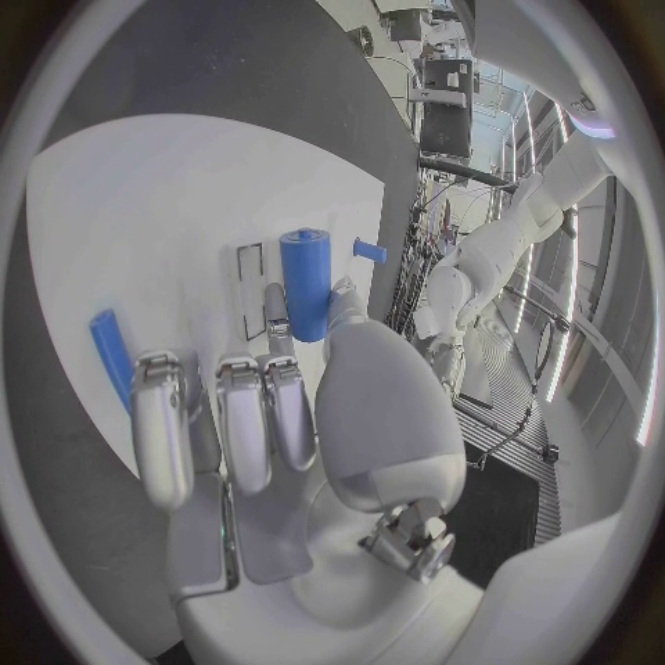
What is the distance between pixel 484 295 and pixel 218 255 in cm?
39.9

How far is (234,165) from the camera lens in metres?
0.09

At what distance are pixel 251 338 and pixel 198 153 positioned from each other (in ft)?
0.38

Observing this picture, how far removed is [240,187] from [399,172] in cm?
37.7

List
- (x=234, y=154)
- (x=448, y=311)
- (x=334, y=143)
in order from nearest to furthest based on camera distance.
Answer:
1. (x=234, y=154)
2. (x=334, y=143)
3. (x=448, y=311)

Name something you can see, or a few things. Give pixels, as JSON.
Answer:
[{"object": "blue cylinder", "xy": [305, 284]}]

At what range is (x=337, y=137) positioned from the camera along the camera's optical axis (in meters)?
0.16

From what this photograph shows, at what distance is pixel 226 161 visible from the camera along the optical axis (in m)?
0.09

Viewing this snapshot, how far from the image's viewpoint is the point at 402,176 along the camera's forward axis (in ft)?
1.17

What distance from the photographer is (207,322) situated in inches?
4.34

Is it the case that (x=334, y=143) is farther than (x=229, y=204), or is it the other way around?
(x=334, y=143)

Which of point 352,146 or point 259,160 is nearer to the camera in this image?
point 259,160

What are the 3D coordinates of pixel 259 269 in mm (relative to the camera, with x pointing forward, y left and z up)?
(135, 52, 38)

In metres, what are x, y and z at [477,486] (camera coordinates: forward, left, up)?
(0.703, -0.834, -0.693)

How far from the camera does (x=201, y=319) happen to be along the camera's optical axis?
4.19 inches

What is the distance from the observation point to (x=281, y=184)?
0.419ft

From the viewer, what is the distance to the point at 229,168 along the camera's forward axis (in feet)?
0.30

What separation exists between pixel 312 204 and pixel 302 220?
19 millimetres
